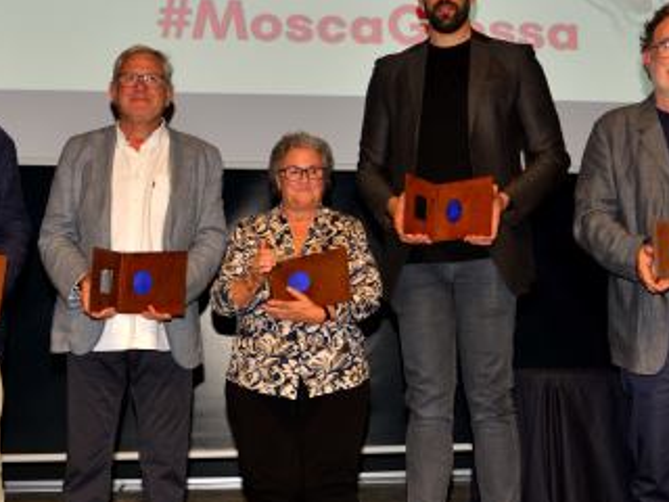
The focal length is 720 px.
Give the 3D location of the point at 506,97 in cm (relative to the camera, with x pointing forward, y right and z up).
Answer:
(237, 56, 50)

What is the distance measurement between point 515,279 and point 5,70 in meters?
2.66

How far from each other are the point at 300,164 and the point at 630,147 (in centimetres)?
103

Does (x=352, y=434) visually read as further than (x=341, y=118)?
No

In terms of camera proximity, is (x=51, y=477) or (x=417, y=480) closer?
(x=417, y=480)

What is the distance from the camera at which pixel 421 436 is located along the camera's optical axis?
86.8 inches

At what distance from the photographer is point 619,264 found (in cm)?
215

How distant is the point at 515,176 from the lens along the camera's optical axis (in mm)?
2339

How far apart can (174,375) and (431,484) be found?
878 millimetres

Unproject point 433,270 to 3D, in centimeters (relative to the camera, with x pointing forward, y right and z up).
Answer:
(229, 32, -7)

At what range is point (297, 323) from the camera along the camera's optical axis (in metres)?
2.17

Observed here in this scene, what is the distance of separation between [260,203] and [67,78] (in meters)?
1.14

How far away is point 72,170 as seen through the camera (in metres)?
2.34

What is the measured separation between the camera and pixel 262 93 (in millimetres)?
3582

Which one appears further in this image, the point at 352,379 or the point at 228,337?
the point at 228,337

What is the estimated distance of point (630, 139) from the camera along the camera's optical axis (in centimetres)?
228

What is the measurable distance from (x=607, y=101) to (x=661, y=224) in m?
1.87

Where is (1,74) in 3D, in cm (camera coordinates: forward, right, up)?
(347, -161, 85)

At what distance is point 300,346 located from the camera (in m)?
2.16

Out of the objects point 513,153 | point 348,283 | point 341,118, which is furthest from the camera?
point 341,118

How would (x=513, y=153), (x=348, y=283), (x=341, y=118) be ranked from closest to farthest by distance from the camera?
(x=348, y=283) → (x=513, y=153) → (x=341, y=118)

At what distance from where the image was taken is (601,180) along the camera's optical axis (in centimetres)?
232

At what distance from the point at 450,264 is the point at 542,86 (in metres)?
0.68
